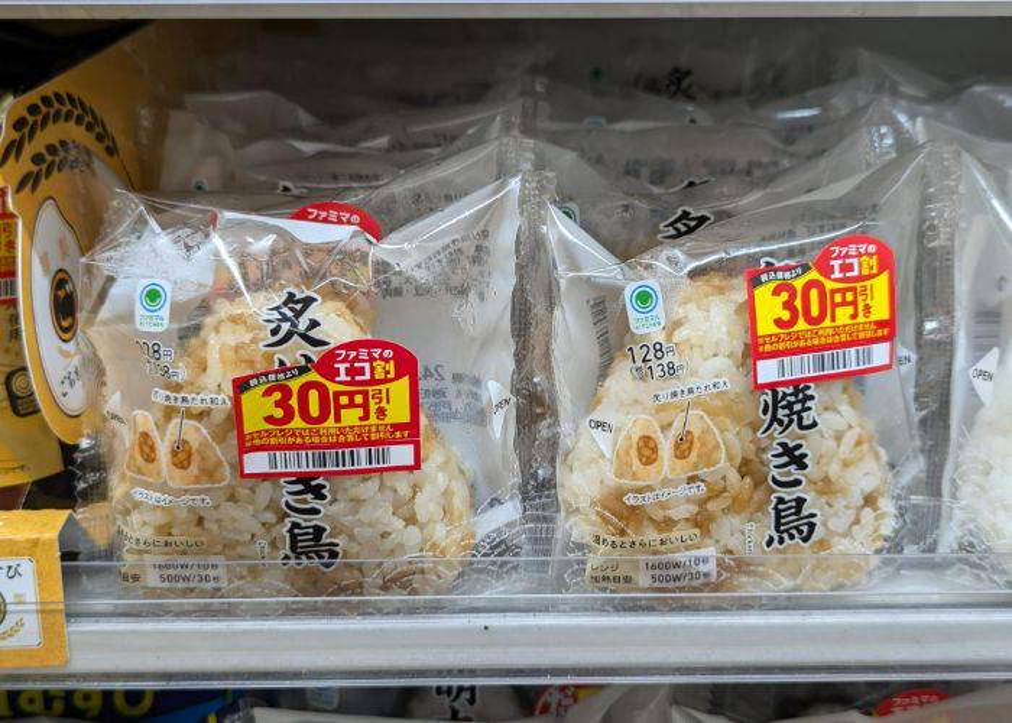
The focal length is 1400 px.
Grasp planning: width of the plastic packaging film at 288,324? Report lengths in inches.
4.2 inches
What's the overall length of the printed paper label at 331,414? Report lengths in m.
0.046 metres
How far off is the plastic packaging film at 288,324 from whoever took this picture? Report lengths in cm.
35.8 centimetres
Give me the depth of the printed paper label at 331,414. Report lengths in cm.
35.4 centimetres
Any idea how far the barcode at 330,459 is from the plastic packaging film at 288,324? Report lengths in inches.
1.4 inches
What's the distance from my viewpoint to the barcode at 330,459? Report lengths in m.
0.355 metres
